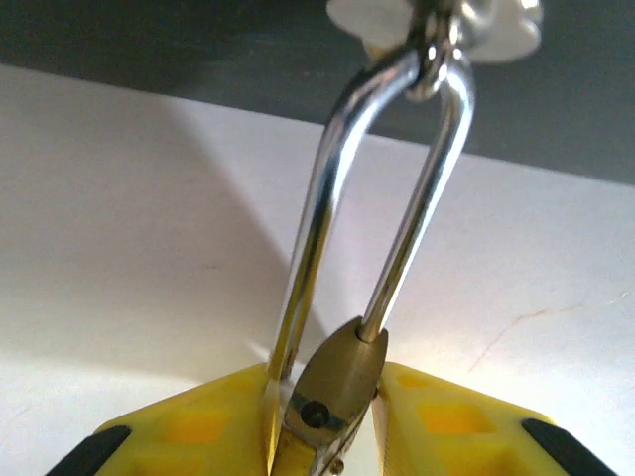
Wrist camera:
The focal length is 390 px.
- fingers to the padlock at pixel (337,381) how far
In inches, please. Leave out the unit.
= 0.7
